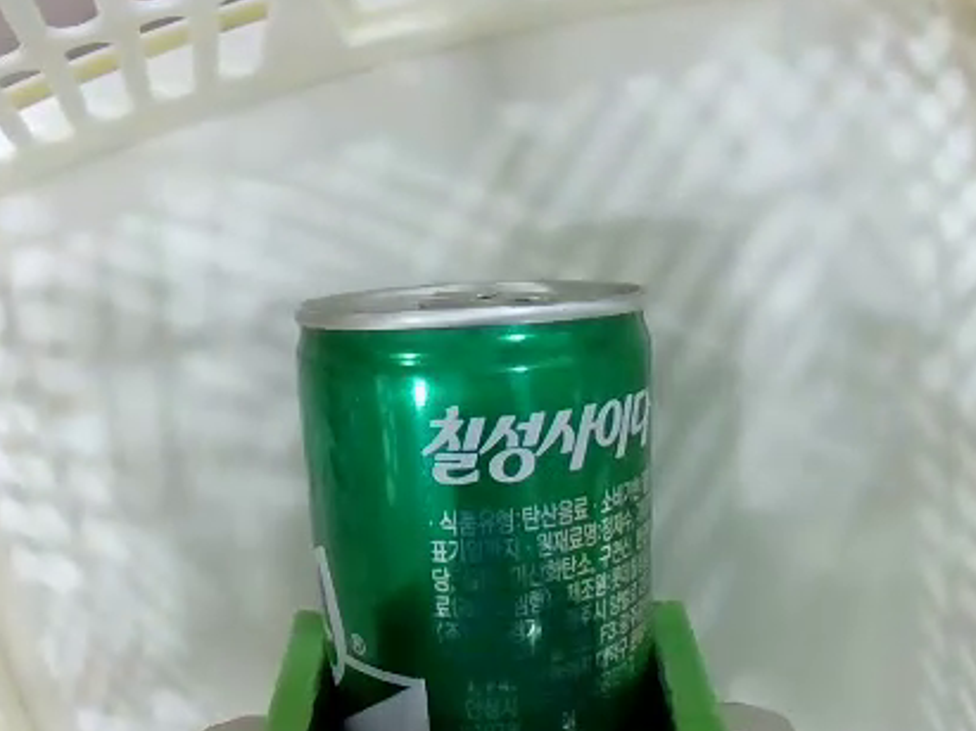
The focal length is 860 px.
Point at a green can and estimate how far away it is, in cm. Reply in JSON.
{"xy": [473, 411], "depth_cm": 10.3}
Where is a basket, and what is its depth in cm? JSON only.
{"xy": [901, 103], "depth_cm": 14.4}
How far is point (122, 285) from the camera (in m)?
0.152
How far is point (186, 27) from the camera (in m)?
0.105
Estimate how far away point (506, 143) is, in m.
0.147
